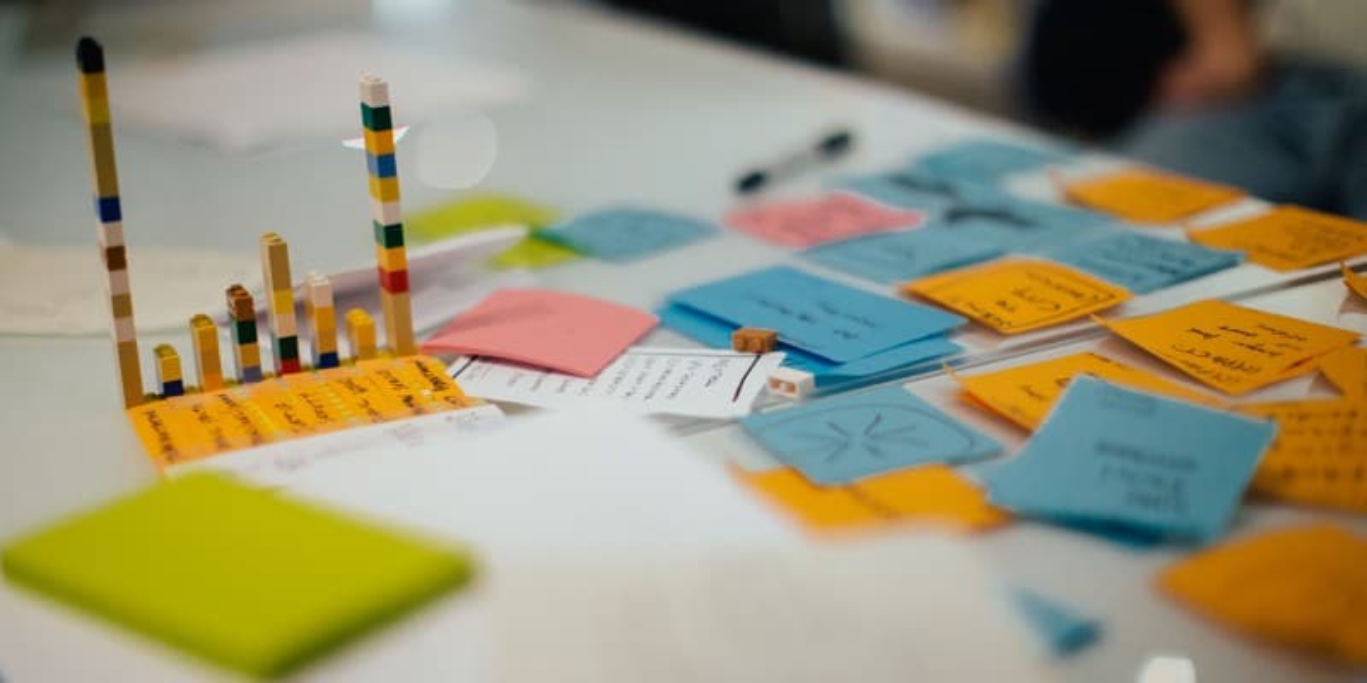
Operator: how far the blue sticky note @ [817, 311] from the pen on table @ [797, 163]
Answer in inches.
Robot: 8.0 inches.
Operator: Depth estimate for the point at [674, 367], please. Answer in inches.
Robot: 26.8 inches.
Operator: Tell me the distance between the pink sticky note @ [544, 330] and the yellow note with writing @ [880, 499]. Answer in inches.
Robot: 6.4 inches.
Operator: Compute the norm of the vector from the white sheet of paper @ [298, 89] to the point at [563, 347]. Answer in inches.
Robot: 15.3 inches.
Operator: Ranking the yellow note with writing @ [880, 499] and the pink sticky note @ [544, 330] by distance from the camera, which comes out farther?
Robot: The pink sticky note.
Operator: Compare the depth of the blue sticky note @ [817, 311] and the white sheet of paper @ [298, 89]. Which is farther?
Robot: The white sheet of paper.
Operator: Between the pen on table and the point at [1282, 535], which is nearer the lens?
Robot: The point at [1282, 535].
